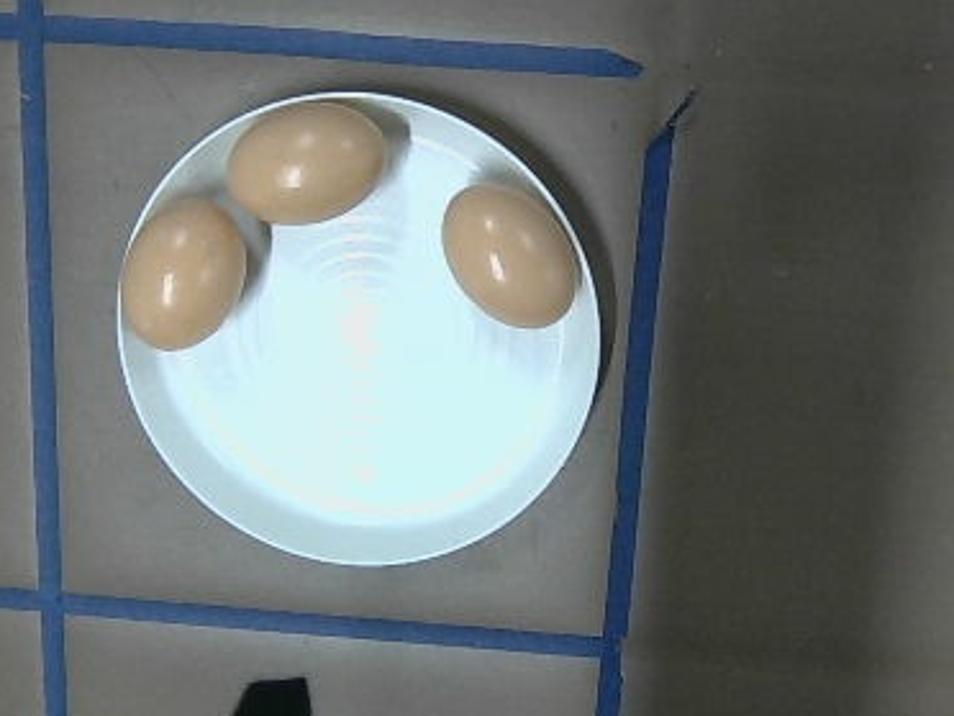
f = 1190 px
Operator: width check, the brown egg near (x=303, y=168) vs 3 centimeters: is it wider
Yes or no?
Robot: Yes.
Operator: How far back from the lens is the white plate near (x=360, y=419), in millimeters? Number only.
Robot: 466
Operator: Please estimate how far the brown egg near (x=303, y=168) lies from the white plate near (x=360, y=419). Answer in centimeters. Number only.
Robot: 10.7
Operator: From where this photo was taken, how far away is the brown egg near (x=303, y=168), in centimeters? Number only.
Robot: 41.3
